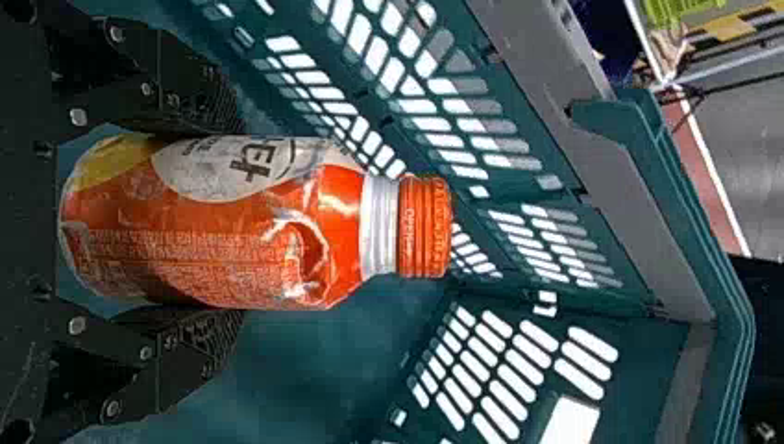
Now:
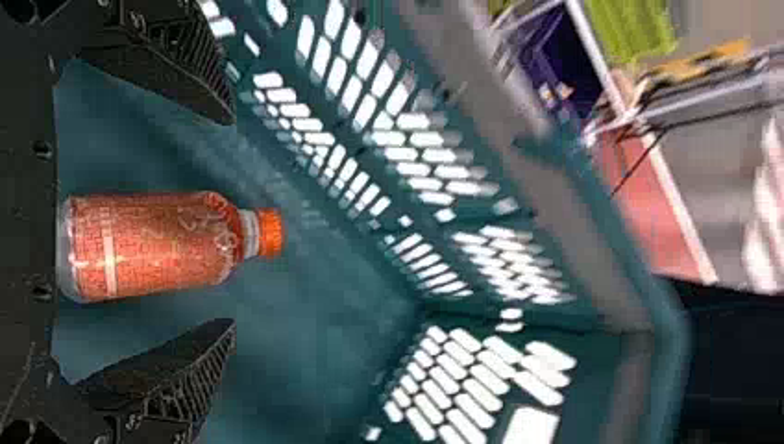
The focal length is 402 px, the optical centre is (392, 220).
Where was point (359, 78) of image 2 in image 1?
[384, 38]
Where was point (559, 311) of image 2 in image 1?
[600, 296]
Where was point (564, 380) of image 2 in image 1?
[607, 372]
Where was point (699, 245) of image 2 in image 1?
[732, 214]
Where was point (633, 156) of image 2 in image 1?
[670, 122]
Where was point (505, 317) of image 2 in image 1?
[540, 300]
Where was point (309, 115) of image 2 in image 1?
[328, 83]
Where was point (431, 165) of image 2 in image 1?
[466, 136]
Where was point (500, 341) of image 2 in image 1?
[534, 326]
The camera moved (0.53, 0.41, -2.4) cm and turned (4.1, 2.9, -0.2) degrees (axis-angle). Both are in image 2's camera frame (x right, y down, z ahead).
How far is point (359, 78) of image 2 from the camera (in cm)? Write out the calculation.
Match in image 1: (384, 38)
Lens distortion: small
With the camera's turn undone = (384, 38) rotated by (-4.1, -2.9, 0.2) degrees = (365, 71)
Shift in y = 71 - 78 = -7 px, too small to triangulate
Depth ≈ 23.1 cm
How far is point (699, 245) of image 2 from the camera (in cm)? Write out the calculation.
Match in image 1: (732, 214)
Lens distortion: small
With the camera's turn undone = (732, 214) rotated by (-4.1, -2.9, 0.2) degrees = (699, 244)
Shift in y = 244 - 245 = -1 px, too small to triangulate
Depth ≈ 322.7 cm
